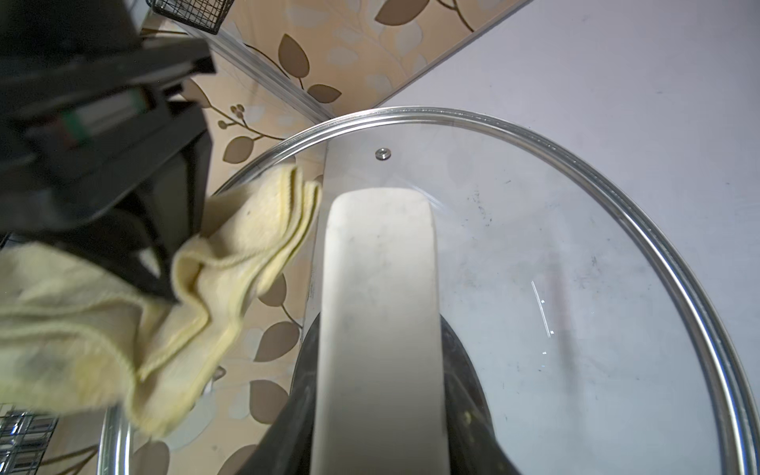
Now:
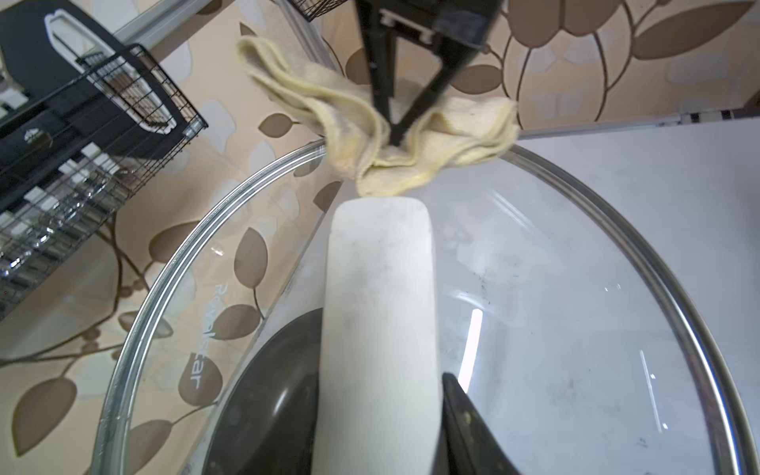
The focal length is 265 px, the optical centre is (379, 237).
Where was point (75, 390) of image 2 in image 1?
[165, 447]
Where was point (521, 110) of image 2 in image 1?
[464, 11]
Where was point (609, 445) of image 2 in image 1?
[651, 305]
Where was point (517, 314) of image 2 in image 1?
[521, 218]
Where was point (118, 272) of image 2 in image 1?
hidden
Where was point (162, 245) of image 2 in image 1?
hidden
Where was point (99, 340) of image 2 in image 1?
hidden
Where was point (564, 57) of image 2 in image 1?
out of view
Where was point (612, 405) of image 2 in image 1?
[643, 264]
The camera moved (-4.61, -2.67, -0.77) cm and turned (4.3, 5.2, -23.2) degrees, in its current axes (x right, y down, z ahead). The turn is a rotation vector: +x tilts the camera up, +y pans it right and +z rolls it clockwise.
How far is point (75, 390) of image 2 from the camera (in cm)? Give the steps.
Same point in image 1: (165, 447)
Lens distortion: small, but non-square pixels can throw off triangulation
Depth by eye ≈ 35.9 cm
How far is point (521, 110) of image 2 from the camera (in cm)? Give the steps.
Same point in image 1: (464, 11)
Lens distortion: small, but non-square pixels can throw off triangulation
Depth by eye ≈ 54.7 cm
